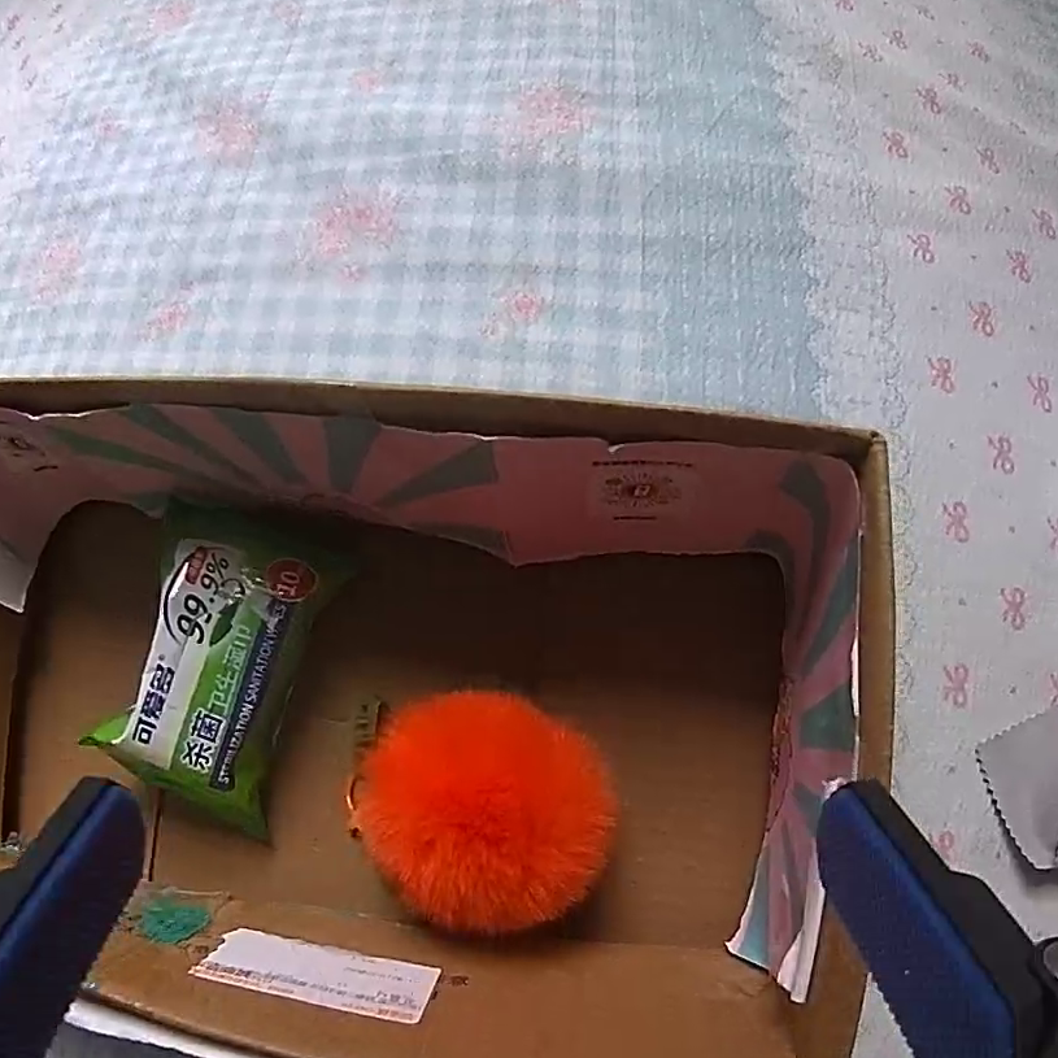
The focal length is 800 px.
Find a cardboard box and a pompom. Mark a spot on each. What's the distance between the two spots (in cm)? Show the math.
Cardboard box: at (475, 1039), depth ≈ 17.4 cm
Pompom: at (488, 811), depth ≈ 20.8 cm
Difference across the image ≈ 5.2 cm
Depth difference = 20.8 − 17.4 = 3.4 cm
Straight-line distance = √(difference across the image² + depth difference²) = √(5.2² + 3.4²) = 6.2 cm
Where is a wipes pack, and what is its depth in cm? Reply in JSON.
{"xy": [216, 675], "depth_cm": 25.1}
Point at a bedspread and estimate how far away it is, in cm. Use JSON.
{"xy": [475, 130], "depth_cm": 33.4}
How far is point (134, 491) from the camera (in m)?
0.28
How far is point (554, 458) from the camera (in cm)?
20.5
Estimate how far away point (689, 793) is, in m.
0.25
